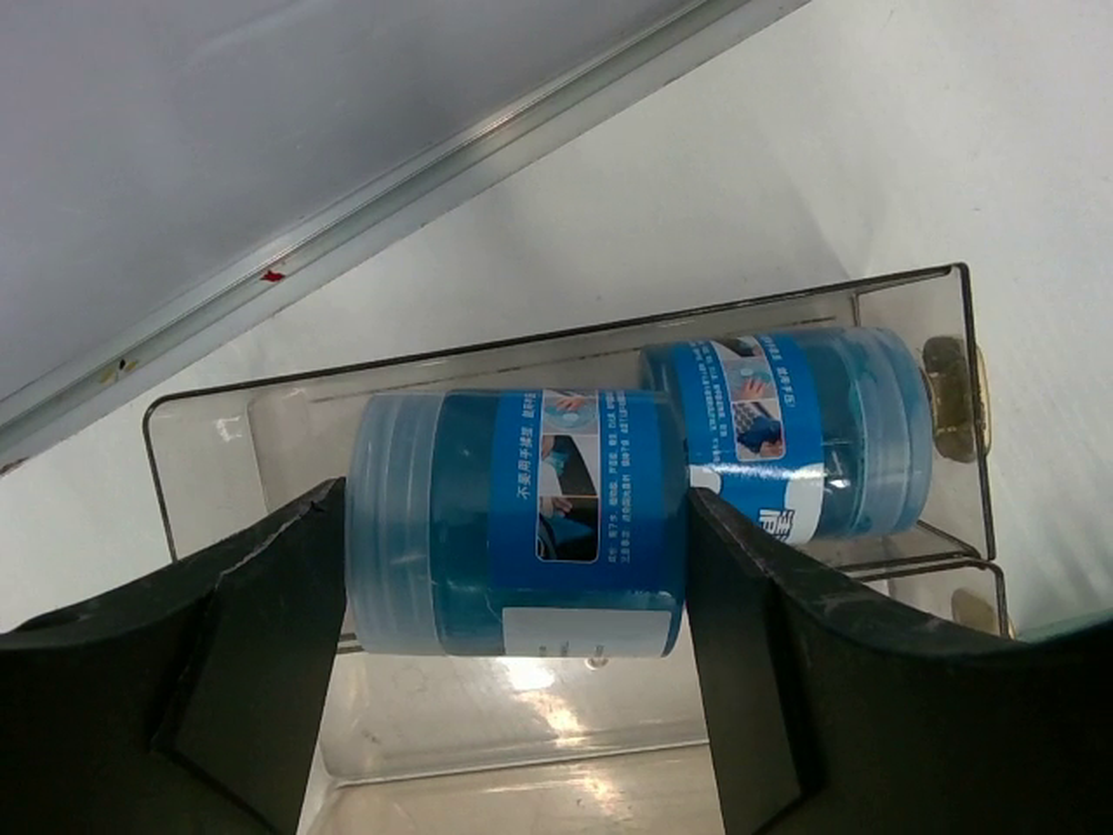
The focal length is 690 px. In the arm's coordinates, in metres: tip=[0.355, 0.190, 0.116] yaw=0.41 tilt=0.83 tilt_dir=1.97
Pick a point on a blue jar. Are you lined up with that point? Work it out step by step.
Blue jar: pixel (513, 522)
Going straight down, the gripper lands at: (518, 500)
Offset right in the picture ≈ 0.001 m
Offset up in the picture ≈ -0.001 m
Picture right, in the arm's axes = (cos(yaw), sin(yaw)) = (cos(0.41), sin(0.41)) = (0.917, 0.399)
Picture up, in the arm's axes = (-sin(yaw), cos(yaw)) = (-0.399, 0.917)
Move = offset right · picture right + offset up · picture up = 0.001 · (0.917, 0.399) + (-0.001) · (-0.399, 0.917) = (0.001, -0.001) m
New position = tip + move = (0.355, 0.190) + (0.001, -0.001) = (0.356, 0.189) m
Length of the move = √(0.001² + (-0.001)²) = 0.001 m
Lined up (within 0.02 m)? 0.001 < 0.02, so yes
